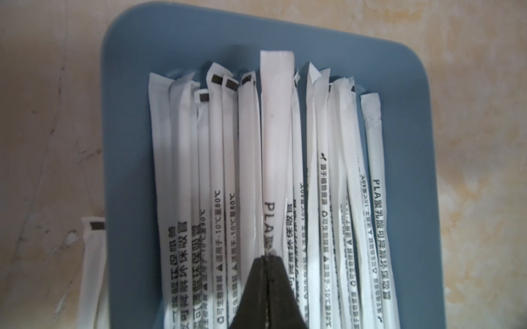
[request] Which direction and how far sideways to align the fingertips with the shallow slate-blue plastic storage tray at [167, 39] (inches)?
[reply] 2.0in to the left
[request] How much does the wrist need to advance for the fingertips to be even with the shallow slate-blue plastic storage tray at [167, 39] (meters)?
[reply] about 0.049m
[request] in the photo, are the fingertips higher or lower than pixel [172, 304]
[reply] higher
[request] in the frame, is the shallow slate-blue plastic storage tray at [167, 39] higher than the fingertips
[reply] yes
